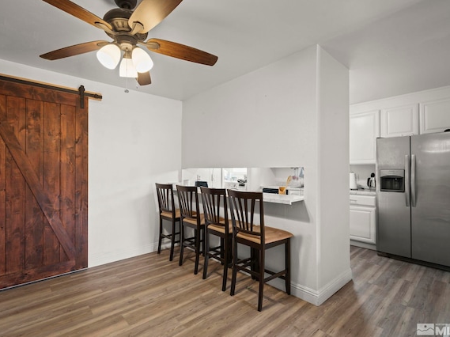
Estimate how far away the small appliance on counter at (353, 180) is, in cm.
441.0
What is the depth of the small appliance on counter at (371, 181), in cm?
435.9
